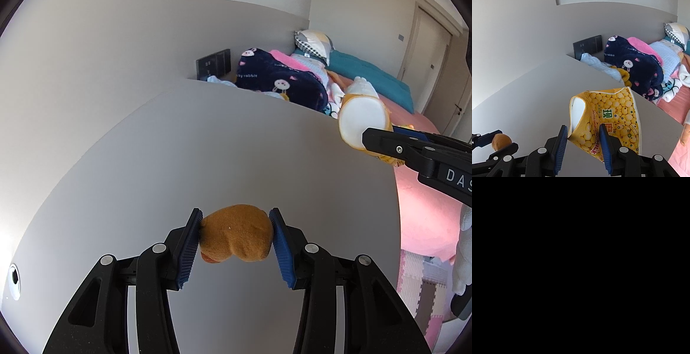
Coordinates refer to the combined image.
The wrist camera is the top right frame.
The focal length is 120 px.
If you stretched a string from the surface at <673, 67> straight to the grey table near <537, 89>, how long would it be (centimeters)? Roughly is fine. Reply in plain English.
The segment joining the surface at <673, 67> and the grey table near <537, 89> has a length of 83 centimeters.
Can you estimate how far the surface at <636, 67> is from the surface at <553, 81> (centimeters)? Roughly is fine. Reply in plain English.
From the surface at <553, 81> to the surface at <636, 67> it is 32 centimeters.
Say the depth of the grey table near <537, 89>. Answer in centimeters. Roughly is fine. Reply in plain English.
The camera's distance to the grey table near <537, 89> comes out to 34 centimeters.
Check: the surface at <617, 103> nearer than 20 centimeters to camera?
yes
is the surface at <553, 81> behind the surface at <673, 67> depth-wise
no
